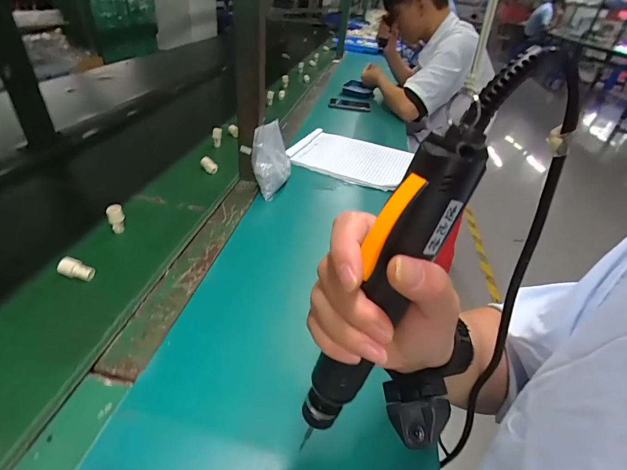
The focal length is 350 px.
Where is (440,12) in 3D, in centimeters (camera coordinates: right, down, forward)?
(42.6, -74.5, 116.6)

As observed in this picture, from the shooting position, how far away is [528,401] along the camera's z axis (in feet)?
0.81

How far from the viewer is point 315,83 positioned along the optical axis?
4.675 feet

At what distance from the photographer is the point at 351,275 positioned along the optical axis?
16.9 centimetres

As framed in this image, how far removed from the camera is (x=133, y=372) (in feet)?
1.17

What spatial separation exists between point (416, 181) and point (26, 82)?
0.82 metres

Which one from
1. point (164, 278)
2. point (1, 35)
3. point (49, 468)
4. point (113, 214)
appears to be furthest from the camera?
point (1, 35)

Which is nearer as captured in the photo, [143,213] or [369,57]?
[143,213]

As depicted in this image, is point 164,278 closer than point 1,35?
Yes

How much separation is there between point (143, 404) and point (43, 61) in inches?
103.78

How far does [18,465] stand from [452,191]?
39.4cm

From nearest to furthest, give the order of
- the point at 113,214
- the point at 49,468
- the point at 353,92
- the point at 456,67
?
the point at 49,468, the point at 113,214, the point at 456,67, the point at 353,92

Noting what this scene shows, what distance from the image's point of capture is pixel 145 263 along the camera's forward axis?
0.67m

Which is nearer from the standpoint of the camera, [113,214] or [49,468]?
[49,468]

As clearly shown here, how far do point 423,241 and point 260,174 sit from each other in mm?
513

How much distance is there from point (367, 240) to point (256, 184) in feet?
1.73

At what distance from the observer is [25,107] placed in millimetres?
685

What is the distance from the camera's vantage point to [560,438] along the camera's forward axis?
195mm

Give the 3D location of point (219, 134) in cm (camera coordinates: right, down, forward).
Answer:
(-22.0, -23.7, 81.5)

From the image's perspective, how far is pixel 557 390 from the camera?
22.3 cm

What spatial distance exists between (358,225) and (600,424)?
0.540 ft

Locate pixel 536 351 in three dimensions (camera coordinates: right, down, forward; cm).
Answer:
(17.8, 9.3, 27.7)

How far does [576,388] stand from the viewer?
208 millimetres
